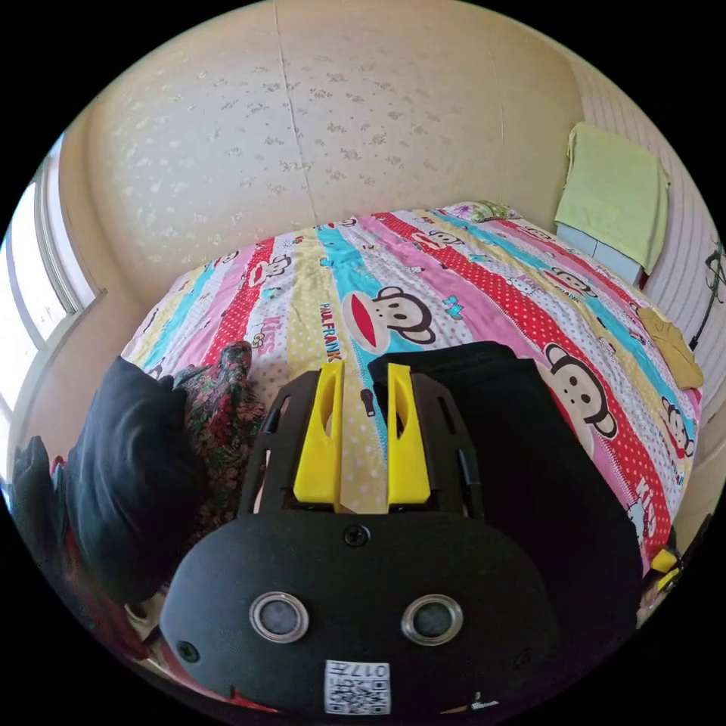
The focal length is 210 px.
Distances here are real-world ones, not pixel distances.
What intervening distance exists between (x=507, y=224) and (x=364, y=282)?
1072 mm

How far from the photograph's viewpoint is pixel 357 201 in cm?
103.0

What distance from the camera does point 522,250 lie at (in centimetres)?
66.6

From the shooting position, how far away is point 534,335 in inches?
14.34

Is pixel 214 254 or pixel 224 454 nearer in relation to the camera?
pixel 224 454

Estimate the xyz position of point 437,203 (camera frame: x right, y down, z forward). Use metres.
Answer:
(0.475, -1.099, 1.106)

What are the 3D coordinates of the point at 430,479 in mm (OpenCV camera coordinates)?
(22, 37, 65)

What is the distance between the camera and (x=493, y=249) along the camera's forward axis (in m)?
0.68

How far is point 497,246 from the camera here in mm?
701

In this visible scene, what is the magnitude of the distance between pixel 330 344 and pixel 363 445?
0.656 ft

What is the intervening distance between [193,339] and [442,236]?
100.7 cm

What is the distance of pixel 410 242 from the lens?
0.76 meters

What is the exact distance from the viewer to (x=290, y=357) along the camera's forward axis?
379mm

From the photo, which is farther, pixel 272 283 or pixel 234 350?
pixel 272 283

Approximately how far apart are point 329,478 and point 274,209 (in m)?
1.40

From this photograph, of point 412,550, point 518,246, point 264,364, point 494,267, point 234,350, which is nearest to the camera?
point 412,550

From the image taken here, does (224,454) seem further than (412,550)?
Yes

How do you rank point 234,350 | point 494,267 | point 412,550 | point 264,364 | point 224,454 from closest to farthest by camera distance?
point 412,550 → point 224,454 → point 234,350 → point 264,364 → point 494,267

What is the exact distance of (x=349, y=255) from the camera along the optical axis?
2.298 feet

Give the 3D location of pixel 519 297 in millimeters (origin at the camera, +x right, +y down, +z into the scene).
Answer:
(390, -185, 440)

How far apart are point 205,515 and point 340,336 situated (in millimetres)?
357

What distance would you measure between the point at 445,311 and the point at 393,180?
3.726 ft

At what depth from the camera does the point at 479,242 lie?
28.67 inches
